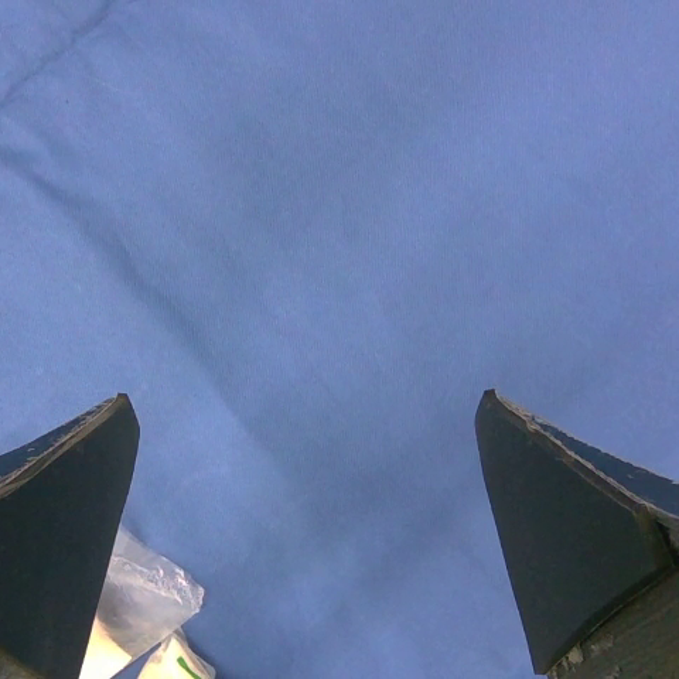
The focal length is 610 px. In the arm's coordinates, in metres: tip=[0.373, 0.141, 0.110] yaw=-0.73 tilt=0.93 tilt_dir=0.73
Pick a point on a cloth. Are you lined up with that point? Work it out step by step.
Cloth: pixel (299, 218)
Where the gripper would land if it went straight down: (270, 392)
Offset right in the image ≈ 0.011 m
Offset up in the image ≈ 0.070 m
Image right, in the arm's axes = (cos(yaw), sin(yaw)) = (cos(-0.73), sin(-0.73)) = (0.745, -0.667)
Image up, in the arm's axes = (-sin(yaw), cos(yaw)) = (0.667, 0.745)
Move = offset right * image right + offset up * image up = 0.011 * (0.745, -0.667) + 0.070 * (0.667, 0.745) = (0.055, 0.045) m
Goal = tip + move = (0.373, 0.141) + (0.055, 0.045) = (0.428, 0.186) m
Distance to move = sqrt(0.055^2 + 0.045^2) = 0.071 m
Lined up (within 0.02 m)? 0.071 >= 0.02, so no
